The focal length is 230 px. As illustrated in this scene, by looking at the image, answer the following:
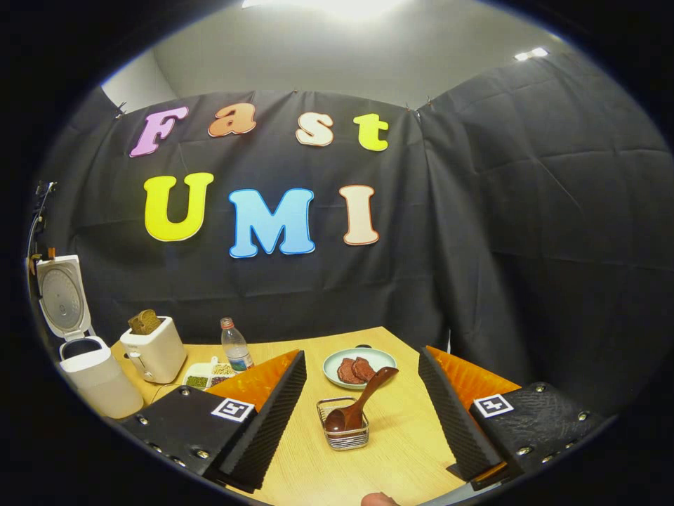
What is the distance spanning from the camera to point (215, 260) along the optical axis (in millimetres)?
807

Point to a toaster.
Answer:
(153,349)

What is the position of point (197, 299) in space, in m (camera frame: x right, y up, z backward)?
(-0.579, -0.211, -0.781)

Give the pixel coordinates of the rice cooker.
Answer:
(84, 351)

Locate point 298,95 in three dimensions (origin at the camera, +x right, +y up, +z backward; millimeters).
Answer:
(-233, 931, -895)

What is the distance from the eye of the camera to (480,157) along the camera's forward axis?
0.771 m

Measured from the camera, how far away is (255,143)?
2.777 ft

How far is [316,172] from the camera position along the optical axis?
3.044 ft

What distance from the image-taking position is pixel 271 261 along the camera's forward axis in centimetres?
87.2

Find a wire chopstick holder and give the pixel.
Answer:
[349,440]

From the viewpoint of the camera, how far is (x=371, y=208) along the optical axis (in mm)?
997

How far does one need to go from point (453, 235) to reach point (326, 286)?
614mm

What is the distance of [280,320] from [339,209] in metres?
0.580

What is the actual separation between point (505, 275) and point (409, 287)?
43.4cm

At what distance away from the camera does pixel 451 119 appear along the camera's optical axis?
2.914 ft

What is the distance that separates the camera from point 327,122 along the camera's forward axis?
3.081 ft

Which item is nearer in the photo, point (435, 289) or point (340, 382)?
point (340, 382)

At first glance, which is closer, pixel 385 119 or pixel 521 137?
pixel 521 137

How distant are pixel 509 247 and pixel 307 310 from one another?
87.1 cm
